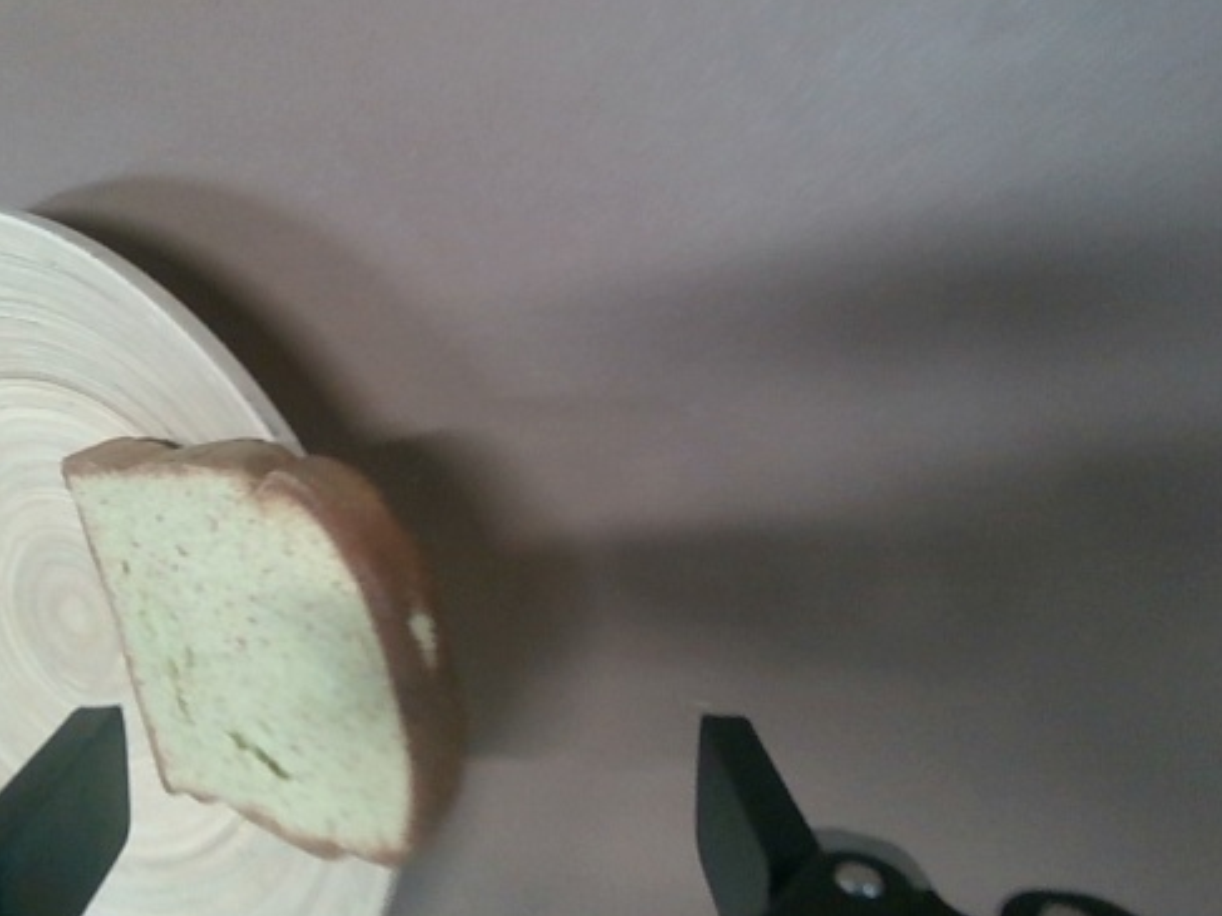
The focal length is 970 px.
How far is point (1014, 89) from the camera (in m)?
0.20
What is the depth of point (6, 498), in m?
0.34
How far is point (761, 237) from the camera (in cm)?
23.2
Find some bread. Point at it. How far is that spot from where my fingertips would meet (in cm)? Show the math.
Where the fingertips would meet: pixel (421, 739), depth ~ 16.4 cm
Bread: pixel (269, 588), depth ~ 25.0 cm
Ahead = object depth - fingertip depth = 25.0 - 16.4 = 8.6 cm
Right of the fingertips ~ -4.5 cm
Down from the fingertips ~ -0.7 cm
Straight-line distance = sqrt(ahead**2 + right**2 + down**2) = sqrt(8.6**2 + (-4.5)**2 + (-0.7)**2) = 9.7 cm
